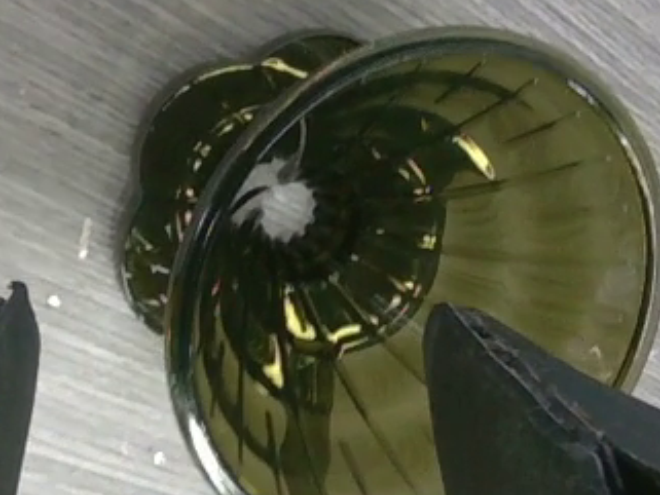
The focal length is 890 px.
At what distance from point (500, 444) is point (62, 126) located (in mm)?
144

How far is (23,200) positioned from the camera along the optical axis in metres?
0.21

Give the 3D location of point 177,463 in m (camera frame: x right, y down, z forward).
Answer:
(-0.044, 0.061, 0.252)

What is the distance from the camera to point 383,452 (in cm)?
19.5

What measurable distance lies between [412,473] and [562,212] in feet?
0.21

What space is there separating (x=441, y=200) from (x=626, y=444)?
0.423 feet

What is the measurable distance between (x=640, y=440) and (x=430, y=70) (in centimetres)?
9.0

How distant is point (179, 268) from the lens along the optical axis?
0.477ft

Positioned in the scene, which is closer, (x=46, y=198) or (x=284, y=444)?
(x=284, y=444)

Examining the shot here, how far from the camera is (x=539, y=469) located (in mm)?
97

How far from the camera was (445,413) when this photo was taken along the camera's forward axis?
137 millimetres

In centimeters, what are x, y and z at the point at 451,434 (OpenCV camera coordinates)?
(1.7, 2.7, 13.4)

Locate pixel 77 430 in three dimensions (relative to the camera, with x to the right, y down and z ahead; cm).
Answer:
(-6.8, 4.9, 23.6)

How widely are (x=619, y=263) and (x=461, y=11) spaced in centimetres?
9.2

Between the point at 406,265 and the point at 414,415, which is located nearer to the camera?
the point at 414,415

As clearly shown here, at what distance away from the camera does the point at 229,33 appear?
22.2cm

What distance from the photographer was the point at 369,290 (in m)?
0.23

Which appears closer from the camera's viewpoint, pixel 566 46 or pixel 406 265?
pixel 406 265

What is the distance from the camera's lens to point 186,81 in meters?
0.22

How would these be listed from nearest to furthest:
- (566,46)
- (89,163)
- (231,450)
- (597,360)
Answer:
1. (231,450)
2. (597,360)
3. (89,163)
4. (566,46)

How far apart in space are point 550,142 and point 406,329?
0.201 ft

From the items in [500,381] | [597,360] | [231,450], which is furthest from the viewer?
[597,360]

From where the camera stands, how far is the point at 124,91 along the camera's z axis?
0.22m
